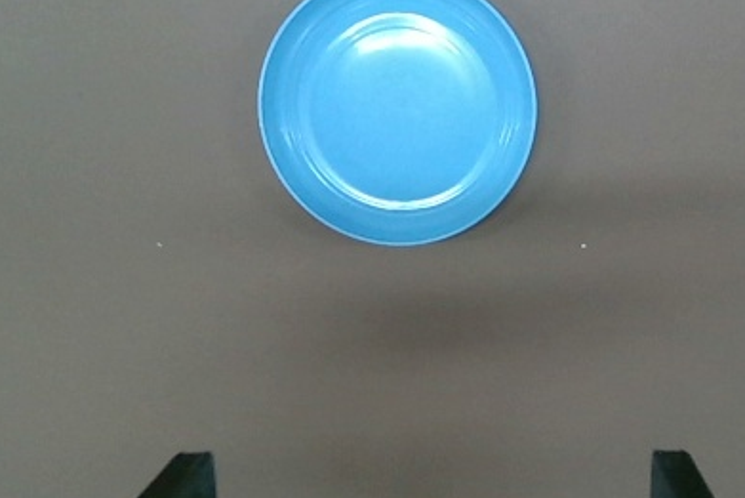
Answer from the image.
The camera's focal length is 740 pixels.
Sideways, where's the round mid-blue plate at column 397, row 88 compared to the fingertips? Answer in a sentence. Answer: Taken left-right from the claw, the round mid-blue plate at column 397, row 88 is located 0.052 m left.
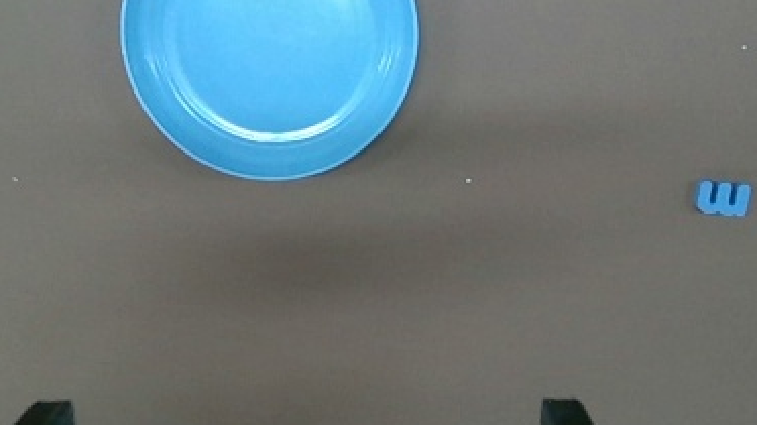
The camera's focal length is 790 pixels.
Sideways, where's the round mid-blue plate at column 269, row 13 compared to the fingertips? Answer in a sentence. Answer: Taken left-right from the claw, the round mid-blue plate at column 269, row 13 is located 0.052 m left.
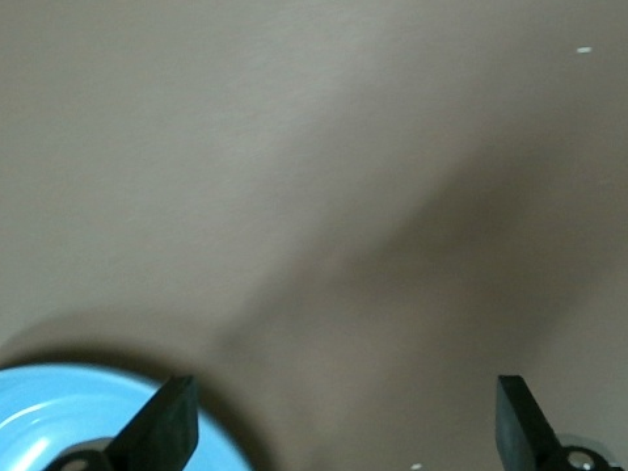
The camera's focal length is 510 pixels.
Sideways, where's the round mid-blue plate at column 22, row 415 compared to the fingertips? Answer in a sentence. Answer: Taken left-right from the claw, the round mid-blue plate at column 22, row 415 is located 0.172 m left.
